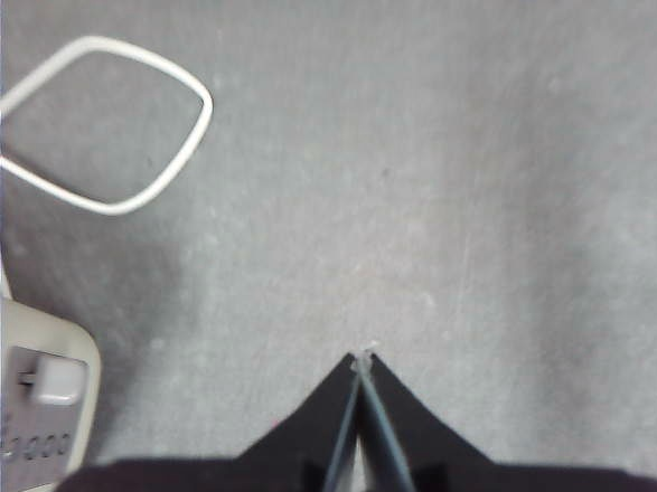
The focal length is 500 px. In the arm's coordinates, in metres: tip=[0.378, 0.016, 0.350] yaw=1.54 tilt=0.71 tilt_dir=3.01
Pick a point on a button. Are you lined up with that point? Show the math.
Button: at (58, 379)
Going straight down, the gripper lands at: (328, 426)
Gap right in the picture ≈ -0.161 m
Gap up in the picture ≈ 0.020 m
Picture right, in the arm's axes = (cos(yaw), sin(yaw)) = (cos(1.54), sin(1.54)) = (0.031, 1.000)
Picture up, in the arm's axes = (-sin(yaw), cos(yaw)) = (-1.000, 0.031)
Move = gap right × picture right + gap up × picture up = -0.161 × (0.031, 1.000) + 0.020 × (-1.000, 0.031) = (-0.025, -0.160) m
New position = tip + move = (0.378, 0.016) + (-0.025, -0.160) = (0.353, -0.144) m
Length of the move = √((-0.025)² + (-0.160)²) = 0.162 m
Lined up (within 0.02 m)? 0.162 ≥ 0.02, so no
